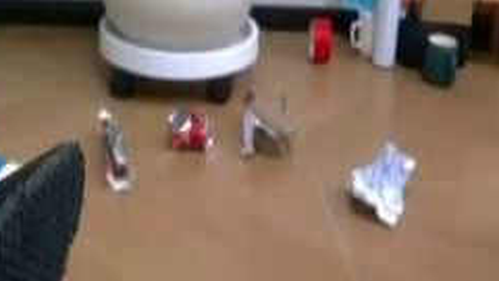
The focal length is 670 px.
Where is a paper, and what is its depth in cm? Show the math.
Location: (379, 184)
Opposite edges: (364, 211), (408, 156)
Apparent size = √((408 - 364)² + (211 - 156)²) = 70 px
Real size ≈ 12.8 cm
Depth = focal length · real size / apparent size = 670 · 12.8 / 70 = 122.5 cm
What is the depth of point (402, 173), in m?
1.277
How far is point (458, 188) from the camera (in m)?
1.369
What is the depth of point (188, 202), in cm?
121.8
